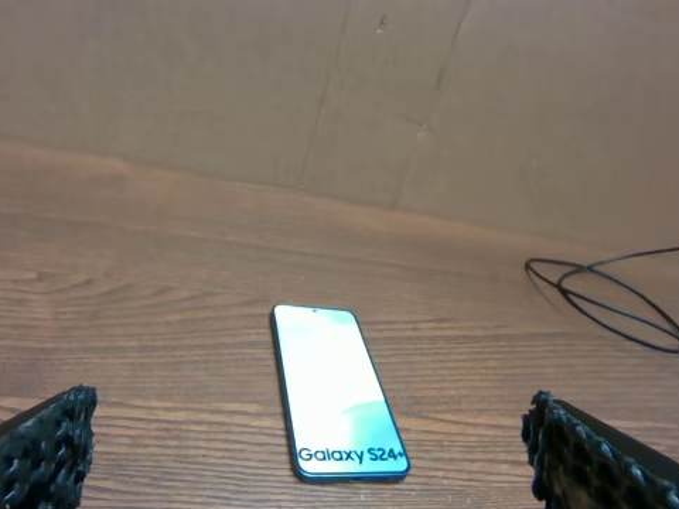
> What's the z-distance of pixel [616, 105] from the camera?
68.4 cm.
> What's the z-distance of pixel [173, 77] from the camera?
53.4 cm.
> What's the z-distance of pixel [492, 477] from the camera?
31.1 cm.
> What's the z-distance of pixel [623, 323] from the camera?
57.7 cm.
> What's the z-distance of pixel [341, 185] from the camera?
65.4 cm.
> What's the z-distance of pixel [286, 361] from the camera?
33.4 cm.
